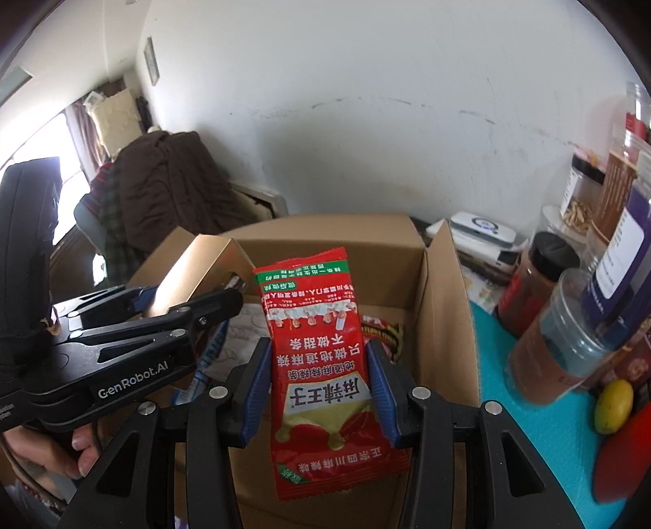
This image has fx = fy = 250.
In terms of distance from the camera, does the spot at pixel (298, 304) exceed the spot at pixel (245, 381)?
yep

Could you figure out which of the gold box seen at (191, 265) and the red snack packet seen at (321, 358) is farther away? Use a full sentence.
In this photo, of the gold box seen at (191, 265) and the red snack packet seen at (321, 358), the more distant one is the gold box.

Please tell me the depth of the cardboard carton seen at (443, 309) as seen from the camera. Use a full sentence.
Relative to the camera, the cardboard carton seen at (443, 309) sits at a depth of 142 mm.

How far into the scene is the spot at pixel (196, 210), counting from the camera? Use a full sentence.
Seen from the camera, the spot at pixel (196, 210) lies at a depth of 640 mm.

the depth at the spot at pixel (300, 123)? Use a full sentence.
The camera sees the spot at pixel (300, 123) at a depth of 485 mm.

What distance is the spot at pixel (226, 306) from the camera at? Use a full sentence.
The depth at the spot at pixel (226, 306) is 142 mm.

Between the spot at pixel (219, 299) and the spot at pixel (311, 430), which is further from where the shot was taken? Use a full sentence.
In this photo, of the spot at pixel (311, 430) and the spot at pixel (219, 299), the more distant one is the spot at pixel (219, 299).

